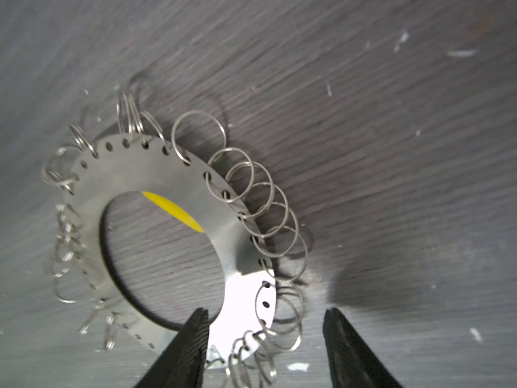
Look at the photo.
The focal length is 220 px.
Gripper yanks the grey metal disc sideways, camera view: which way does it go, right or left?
Right.
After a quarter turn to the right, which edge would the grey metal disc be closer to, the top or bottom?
Top.
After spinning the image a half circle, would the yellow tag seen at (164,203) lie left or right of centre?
Right.
